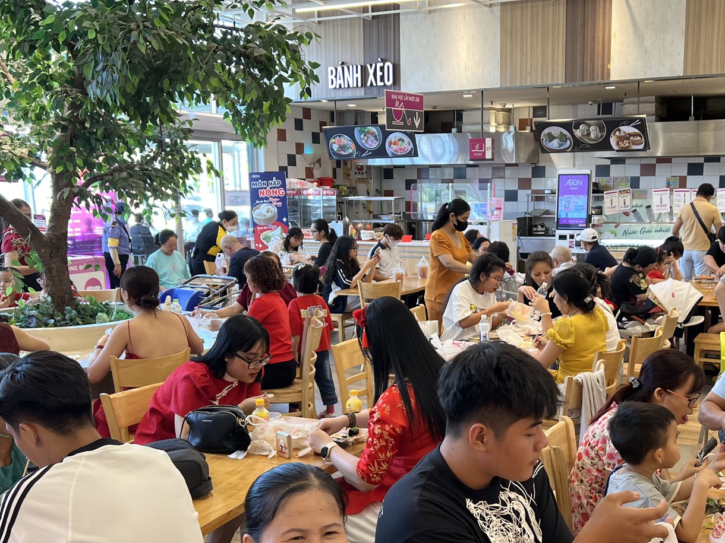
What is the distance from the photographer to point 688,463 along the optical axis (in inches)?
99.5

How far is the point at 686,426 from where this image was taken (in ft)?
18.8

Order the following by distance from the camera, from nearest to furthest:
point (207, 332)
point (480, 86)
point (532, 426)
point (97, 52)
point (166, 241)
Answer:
point (532, 426), point (97, 52), point (207, 332), point (166, 241), point (480, 86)

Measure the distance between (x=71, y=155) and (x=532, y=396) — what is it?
423 centimetres

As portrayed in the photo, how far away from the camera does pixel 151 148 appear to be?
585cm

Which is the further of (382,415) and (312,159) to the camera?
(312,159)

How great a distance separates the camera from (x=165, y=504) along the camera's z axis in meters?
1.85

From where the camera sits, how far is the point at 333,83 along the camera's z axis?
13670mm

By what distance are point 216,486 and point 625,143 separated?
958cm

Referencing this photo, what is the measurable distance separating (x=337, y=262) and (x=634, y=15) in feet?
18.9

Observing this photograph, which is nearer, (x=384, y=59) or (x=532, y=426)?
(x=532, y=426)

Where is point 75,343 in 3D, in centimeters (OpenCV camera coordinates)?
(-177, 46, 509)

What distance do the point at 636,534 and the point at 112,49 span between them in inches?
149

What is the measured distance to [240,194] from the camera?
14.9 meters

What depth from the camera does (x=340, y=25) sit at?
13599 millimetres

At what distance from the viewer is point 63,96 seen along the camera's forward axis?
4.95 metres

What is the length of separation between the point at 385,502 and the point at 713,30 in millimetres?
10242

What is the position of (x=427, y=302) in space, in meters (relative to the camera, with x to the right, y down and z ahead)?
(0.60, 0.29, 7.21)

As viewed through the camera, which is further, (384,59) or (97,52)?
(384,59)

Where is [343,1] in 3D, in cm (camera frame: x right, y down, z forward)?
(-26, -412, 1253)

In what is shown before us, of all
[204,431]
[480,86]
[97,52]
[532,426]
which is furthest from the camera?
[480,86]

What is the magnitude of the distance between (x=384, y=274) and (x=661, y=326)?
375cm

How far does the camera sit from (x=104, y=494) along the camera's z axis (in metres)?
1.78
